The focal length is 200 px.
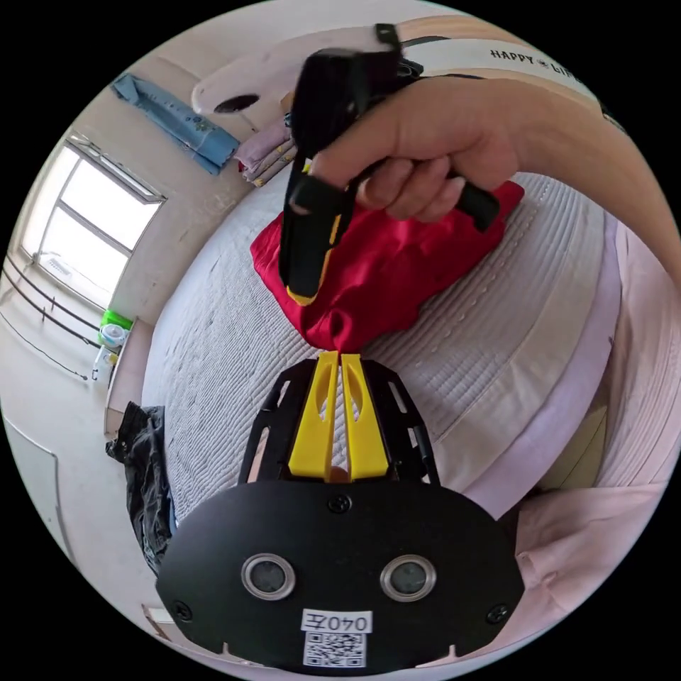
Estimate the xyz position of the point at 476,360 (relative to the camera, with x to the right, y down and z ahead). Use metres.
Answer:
(0.124, 0.012, 0.161)

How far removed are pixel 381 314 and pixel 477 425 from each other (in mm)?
136

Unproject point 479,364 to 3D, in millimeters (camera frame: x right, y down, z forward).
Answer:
(126, 16, 159)

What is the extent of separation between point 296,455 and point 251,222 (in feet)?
3.666

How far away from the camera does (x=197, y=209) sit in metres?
1.492

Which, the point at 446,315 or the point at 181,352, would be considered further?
the point at 181,352

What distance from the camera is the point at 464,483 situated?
0.131 metres

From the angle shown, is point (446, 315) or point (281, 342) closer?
point (446, 315)

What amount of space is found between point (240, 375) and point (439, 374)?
12.86 inches

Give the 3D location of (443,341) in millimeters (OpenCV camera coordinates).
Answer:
(100, -6, 183)

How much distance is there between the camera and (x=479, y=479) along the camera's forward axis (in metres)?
0.126

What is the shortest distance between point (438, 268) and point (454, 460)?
18.6cm

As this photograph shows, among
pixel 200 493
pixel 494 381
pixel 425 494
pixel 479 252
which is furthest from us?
pixel 200 493

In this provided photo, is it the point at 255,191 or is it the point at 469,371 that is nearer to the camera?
the point at 469,371

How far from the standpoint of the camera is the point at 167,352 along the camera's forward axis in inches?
35.20

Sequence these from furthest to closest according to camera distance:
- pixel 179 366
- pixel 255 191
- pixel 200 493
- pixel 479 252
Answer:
pixel 255 191 > pixel 179 366 > pixel 200 493 > pixel 479 252

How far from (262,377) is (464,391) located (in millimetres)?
271

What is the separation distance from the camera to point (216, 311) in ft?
1.877

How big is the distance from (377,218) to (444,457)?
11.95 inches

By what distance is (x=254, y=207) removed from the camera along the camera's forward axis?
1.002 meters

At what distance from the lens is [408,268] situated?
19.2 centimetres

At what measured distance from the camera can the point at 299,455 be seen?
65mm

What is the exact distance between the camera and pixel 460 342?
174 millimetres
